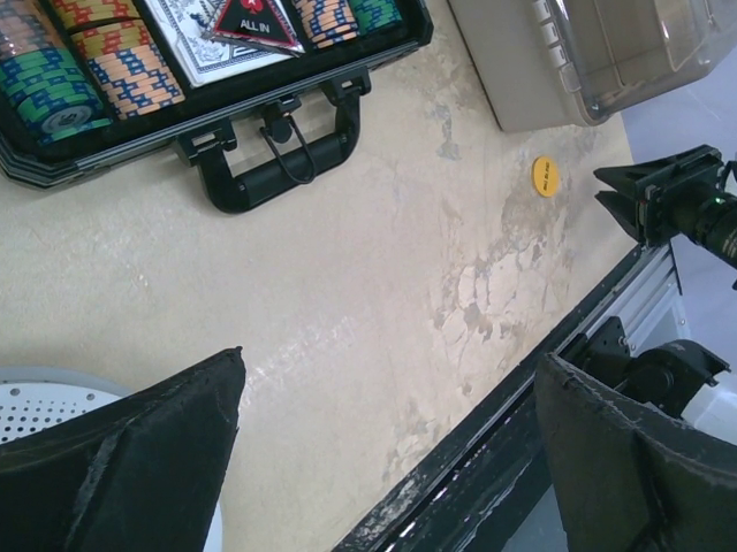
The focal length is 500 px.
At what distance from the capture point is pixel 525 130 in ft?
1.668

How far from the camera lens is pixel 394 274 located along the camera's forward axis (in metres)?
0.448

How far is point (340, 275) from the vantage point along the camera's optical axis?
416 mm

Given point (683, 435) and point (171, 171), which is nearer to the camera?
point (683, 435)

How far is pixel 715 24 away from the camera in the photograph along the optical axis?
14.10 inches

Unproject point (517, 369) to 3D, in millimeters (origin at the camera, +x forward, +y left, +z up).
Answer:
(541, -168, -105)

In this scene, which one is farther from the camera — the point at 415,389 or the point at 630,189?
the point at 630,189

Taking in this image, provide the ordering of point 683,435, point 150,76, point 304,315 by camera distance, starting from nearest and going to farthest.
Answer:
1. point 683,435
2. point 150,76
3. point 304,315

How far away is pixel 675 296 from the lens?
2.474 ft

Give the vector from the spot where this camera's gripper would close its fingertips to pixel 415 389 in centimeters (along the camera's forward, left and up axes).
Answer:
(31.2, -3.8, -8.0)

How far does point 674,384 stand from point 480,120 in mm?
343

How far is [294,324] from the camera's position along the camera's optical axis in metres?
0.392

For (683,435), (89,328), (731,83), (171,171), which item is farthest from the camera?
(731,83)

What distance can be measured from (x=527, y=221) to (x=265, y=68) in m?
0.338

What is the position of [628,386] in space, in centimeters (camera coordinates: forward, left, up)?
(51.6, -28.6, -12.2)

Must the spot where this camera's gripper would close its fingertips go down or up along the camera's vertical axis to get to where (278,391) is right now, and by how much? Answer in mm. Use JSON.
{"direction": "down", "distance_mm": 63}

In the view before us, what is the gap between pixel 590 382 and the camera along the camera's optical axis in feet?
0.359

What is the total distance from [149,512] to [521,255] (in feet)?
1.659

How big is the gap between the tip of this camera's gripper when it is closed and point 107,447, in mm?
81

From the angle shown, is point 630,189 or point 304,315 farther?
point 630,189

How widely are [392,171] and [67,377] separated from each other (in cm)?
28.9

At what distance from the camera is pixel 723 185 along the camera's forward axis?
49.7 centimetres

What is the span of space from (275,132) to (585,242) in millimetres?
441

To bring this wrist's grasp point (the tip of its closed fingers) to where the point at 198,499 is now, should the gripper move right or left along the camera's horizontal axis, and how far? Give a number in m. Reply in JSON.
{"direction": "left", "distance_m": 0.046}

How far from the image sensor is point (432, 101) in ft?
1.563

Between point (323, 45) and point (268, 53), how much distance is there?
0.042 m

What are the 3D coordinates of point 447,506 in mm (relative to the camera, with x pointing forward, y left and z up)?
(474, -77, -225)
